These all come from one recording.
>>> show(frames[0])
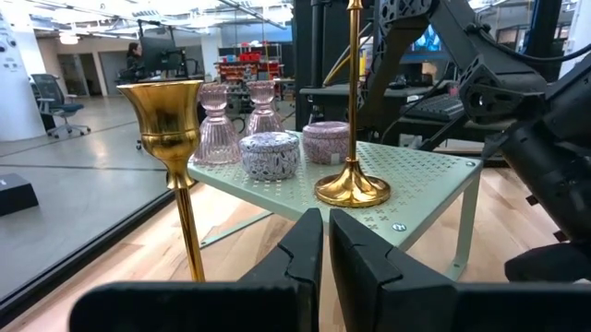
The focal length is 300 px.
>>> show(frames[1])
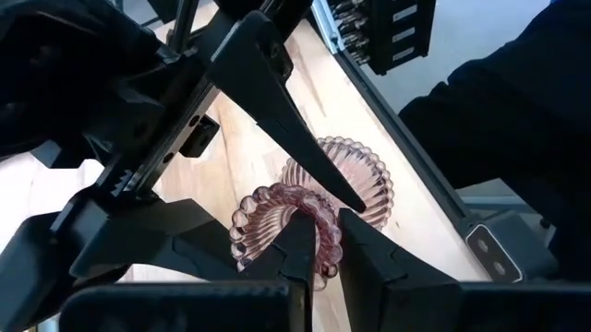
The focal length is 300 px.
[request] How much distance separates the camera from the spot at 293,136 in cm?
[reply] approx. 12.2cm
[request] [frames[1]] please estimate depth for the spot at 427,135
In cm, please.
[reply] approx. 54.6cm
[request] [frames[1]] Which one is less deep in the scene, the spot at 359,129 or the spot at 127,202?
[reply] the spot at 127,202
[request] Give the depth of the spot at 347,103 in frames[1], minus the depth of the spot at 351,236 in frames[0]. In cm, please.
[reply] 28.4cm
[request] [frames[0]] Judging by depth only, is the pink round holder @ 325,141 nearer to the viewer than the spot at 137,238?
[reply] yes
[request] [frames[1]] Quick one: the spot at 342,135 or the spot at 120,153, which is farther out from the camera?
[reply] the spot at 342,135
